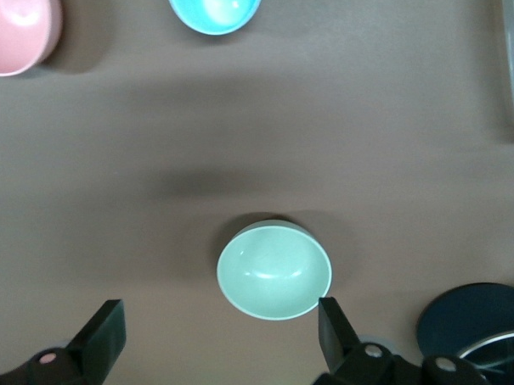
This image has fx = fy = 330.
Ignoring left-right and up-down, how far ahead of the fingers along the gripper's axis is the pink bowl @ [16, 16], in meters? 0.209
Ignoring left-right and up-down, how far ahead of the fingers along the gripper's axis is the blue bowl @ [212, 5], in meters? 0.192
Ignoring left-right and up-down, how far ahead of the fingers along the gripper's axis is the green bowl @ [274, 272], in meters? 0.260
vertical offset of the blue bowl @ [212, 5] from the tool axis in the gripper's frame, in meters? up: 0.218
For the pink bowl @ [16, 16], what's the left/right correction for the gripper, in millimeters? left: 228
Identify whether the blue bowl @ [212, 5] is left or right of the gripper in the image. left
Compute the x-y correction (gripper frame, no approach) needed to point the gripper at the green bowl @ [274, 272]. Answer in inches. right: 2.1, then down: 3.5
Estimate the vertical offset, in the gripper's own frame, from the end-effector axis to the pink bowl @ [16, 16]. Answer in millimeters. up: 214
